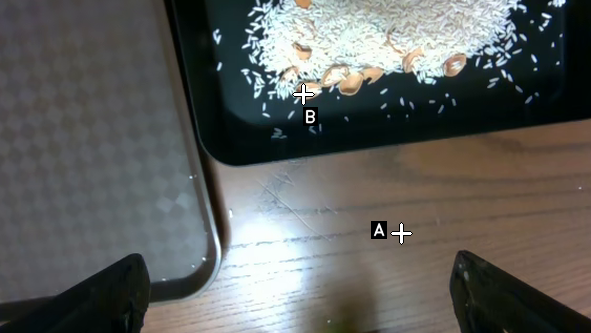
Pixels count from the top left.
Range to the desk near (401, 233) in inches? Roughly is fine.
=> Approximately 11 inches.
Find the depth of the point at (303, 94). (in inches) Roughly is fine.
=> Approximately 10 inches.
